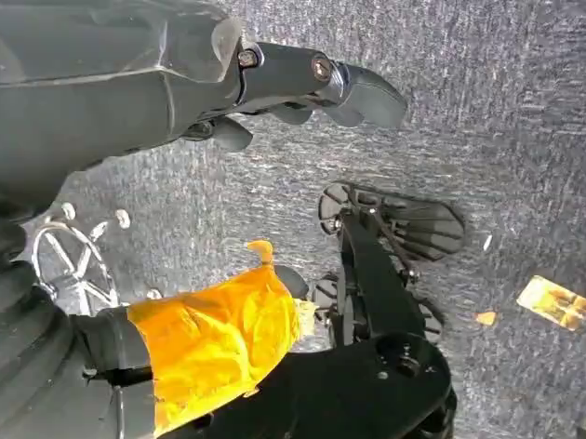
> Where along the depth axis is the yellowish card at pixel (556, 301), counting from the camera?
~0.579 meters.
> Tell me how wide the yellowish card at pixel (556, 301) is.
~0.054 meters.
